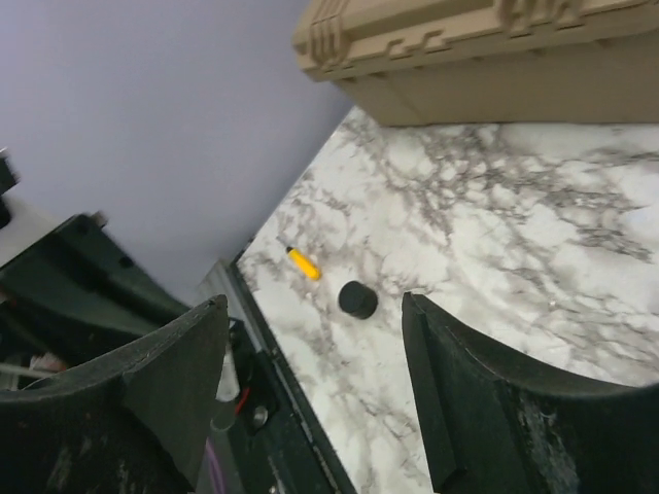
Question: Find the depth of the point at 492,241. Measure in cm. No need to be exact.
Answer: Roughly 47 cm from the viewpoint.

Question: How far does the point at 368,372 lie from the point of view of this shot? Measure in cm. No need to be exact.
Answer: The point at 368,372 sits about 51 cm away.

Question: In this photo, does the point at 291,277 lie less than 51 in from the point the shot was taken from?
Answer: yes

